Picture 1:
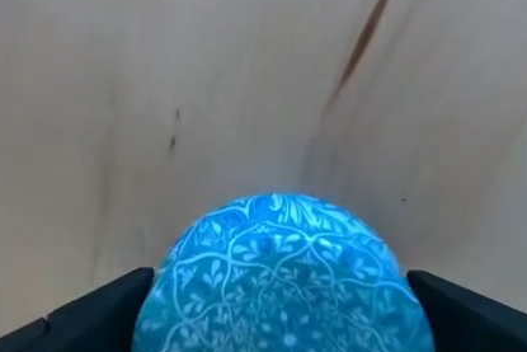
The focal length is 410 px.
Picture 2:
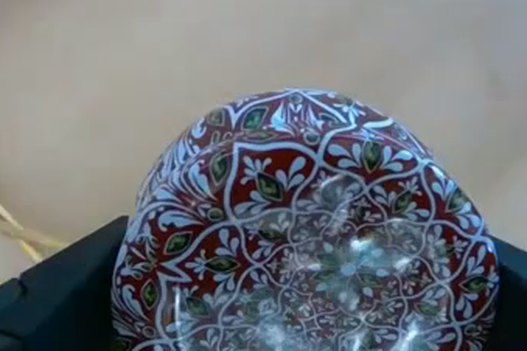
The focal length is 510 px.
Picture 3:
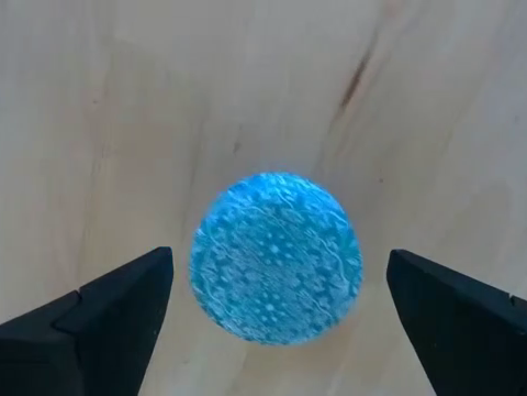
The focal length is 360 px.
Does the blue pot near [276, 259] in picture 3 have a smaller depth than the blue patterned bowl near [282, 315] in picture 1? No
